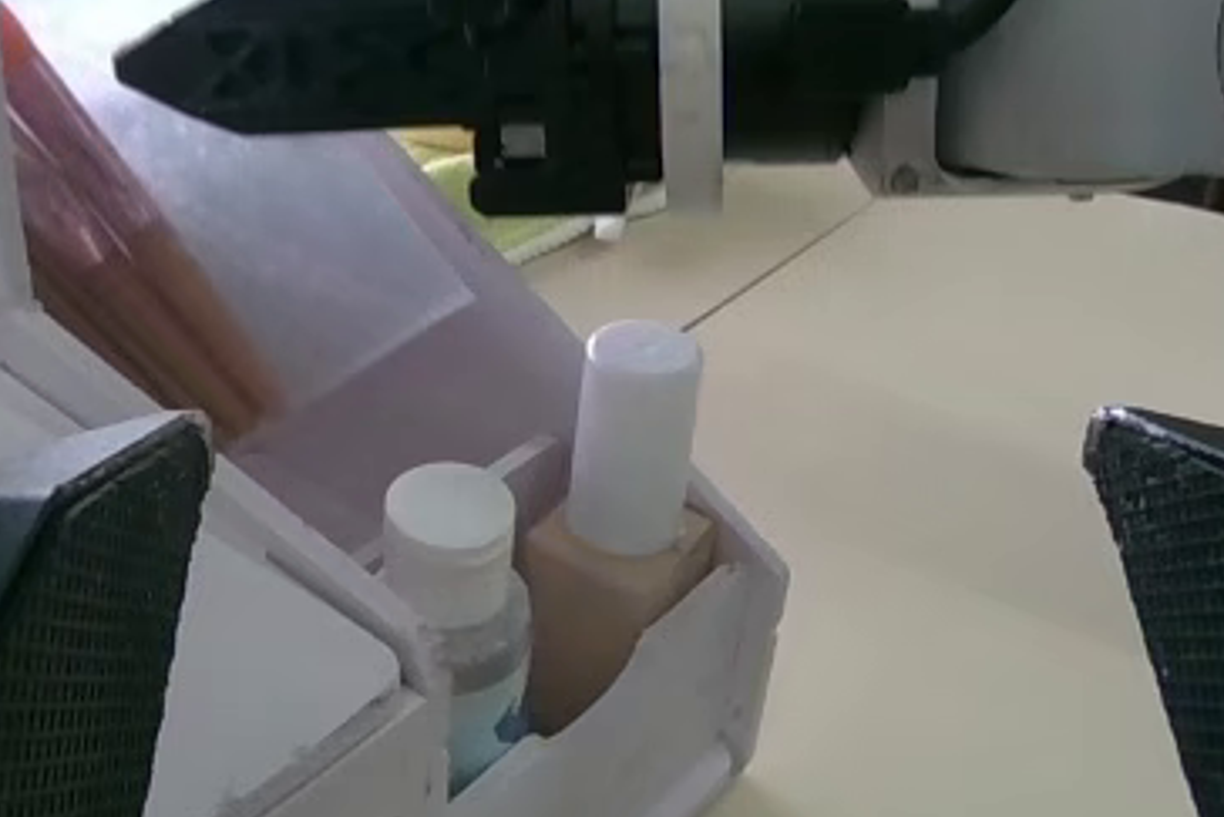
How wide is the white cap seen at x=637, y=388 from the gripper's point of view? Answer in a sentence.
The width of the white cap seen at x=637, y=388 is 0.023 meters.
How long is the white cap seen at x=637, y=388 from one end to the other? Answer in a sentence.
In the real world, the longest dimension of the white cap seen at x=637, y=388 is about 0.047 meters.
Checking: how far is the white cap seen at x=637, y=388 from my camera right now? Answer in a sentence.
The white cap seen at x=637, y=388 appears at a camera distance of 0.262 meters.
